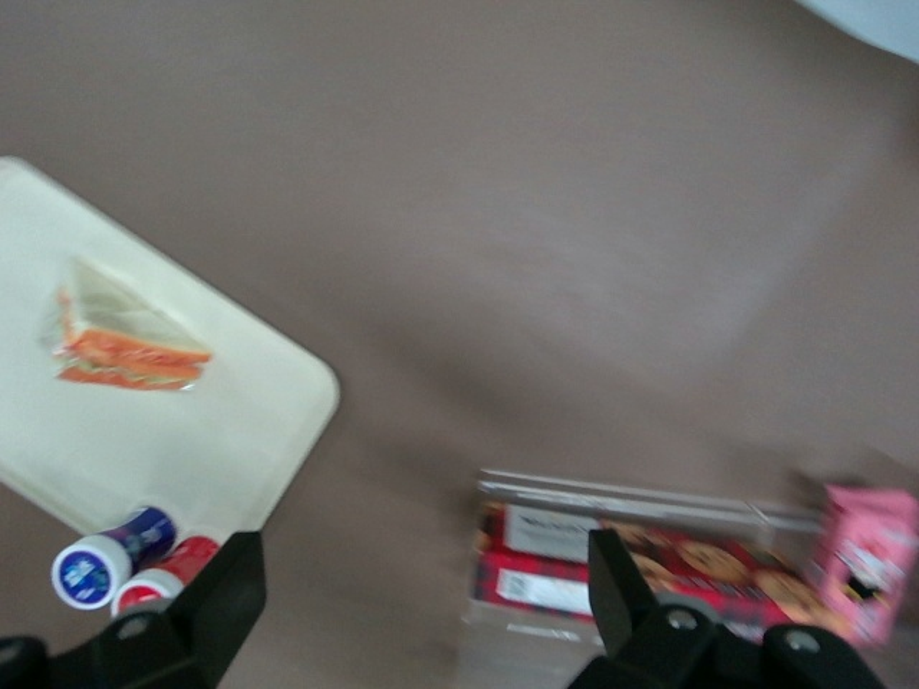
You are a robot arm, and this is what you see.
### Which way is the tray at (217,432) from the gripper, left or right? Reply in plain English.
To line up with the tray at (217,432), the gripper must shift left.

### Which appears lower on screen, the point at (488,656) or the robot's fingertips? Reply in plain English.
The point at (488,656) is lower in the picture.

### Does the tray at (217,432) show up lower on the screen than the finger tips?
No.

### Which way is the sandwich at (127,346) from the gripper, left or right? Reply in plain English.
To line up with the sandwich at (127,346), the gripper must shift left.

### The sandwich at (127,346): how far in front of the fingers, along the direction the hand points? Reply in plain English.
Along the tool axis, the sandwich at (127,346) sits beyond the tool tip by 27.4 centimeters.

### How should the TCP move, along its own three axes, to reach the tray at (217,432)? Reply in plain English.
Using the gripper's own axes, the move from the fingertips to the tray at (217,432) is 21.7 centimeters to the left, 7.0 centimeters down and 33.8 centimeters forward.

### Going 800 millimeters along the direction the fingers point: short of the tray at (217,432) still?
No

